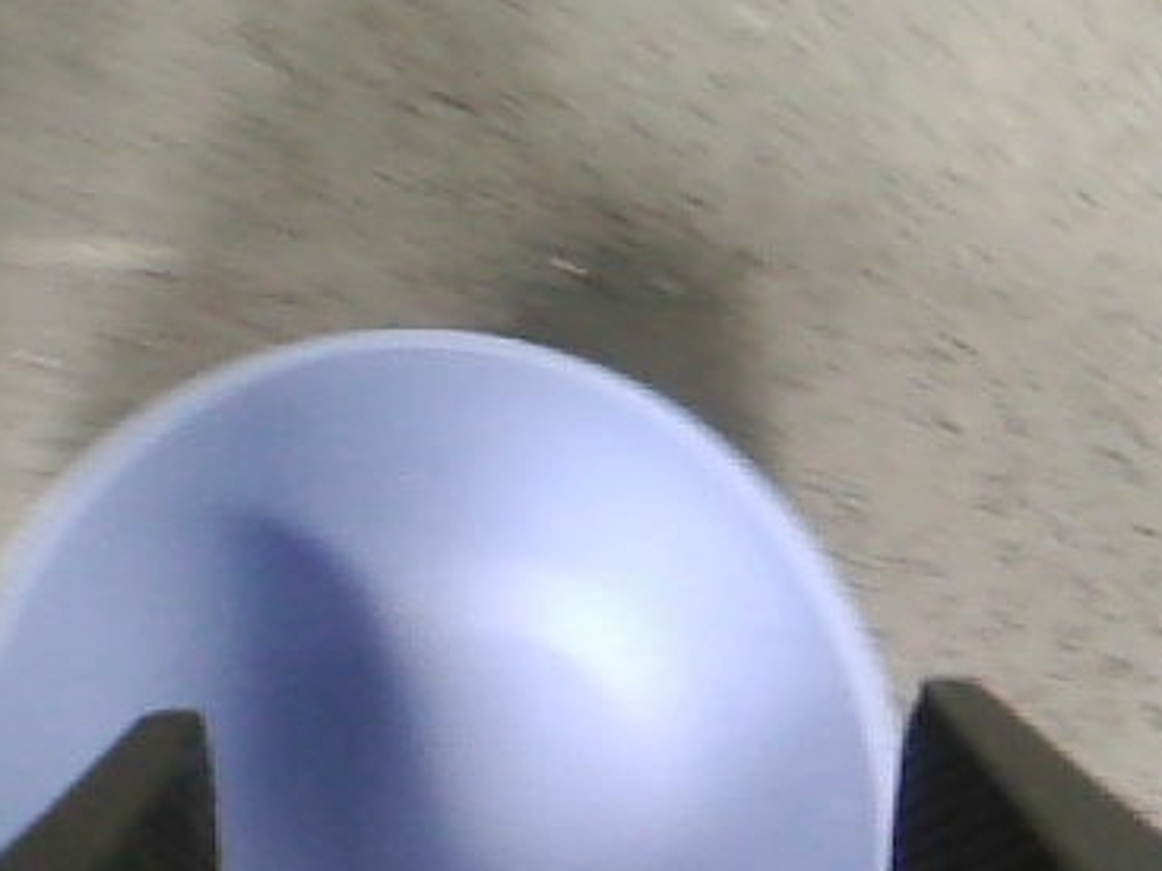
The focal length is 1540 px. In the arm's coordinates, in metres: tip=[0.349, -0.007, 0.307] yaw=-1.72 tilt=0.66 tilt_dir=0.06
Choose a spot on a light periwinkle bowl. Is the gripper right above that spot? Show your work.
Light periwinkle bowl: pixel (527, 666)
Spot straight below the gripper: (710, 822)
Error right in the image ≈ -0.034 m
Error up in the image ≈ 0.029 m
Image right, in the arm's axes = (cos(yaw), sin(yaw)) = (cos(-1.72), sin(-1.72)) = (-0.149, -0.989)
Image up, in the arm's axes = (-sin(yaw), cos(yaw)) = (0.989, -0.149)
Move = error right * image right + error up * image up = -0.034 * (-0.149, -0.989) + 0.029 * (0.989, -0.149) = (0.034, 0.029) m
New position = tip + move = (0.349, -0.007) + (0.034, 0.029) = (0.383, 0.022) m
Distance to move = sqrt(0.034^2 + 0.029^2) = 0.045 m
Lined up (within 0.02 m)? 0.045 >= 0.02, so no
